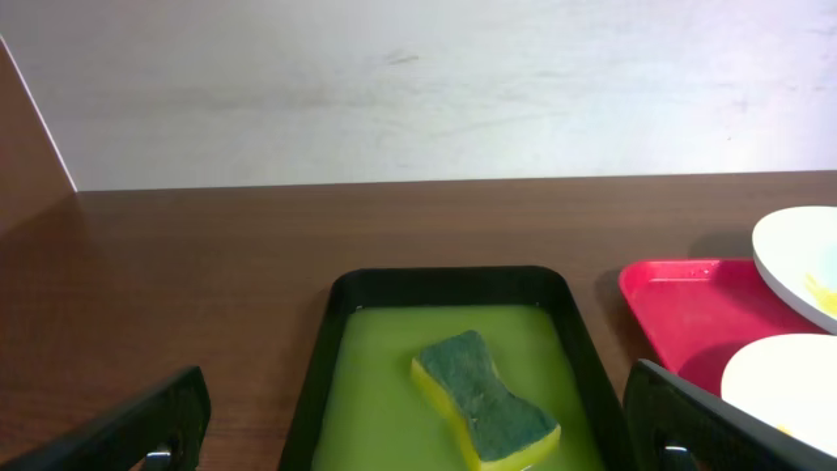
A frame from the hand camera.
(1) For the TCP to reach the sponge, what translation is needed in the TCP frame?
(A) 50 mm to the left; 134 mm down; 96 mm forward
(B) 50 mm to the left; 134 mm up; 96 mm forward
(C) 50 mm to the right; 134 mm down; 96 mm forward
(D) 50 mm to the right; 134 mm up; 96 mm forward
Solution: C
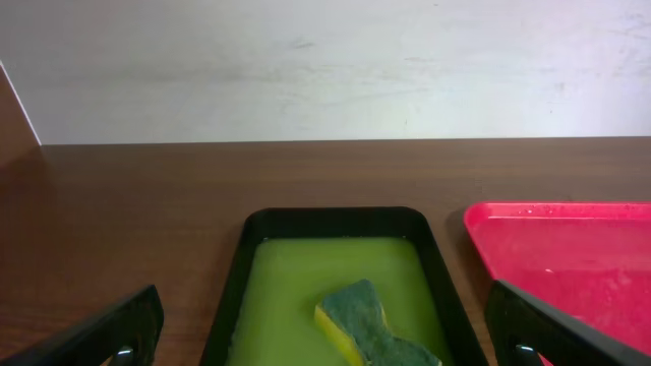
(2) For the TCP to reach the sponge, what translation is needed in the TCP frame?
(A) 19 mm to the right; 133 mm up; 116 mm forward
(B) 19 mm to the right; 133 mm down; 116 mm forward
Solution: B
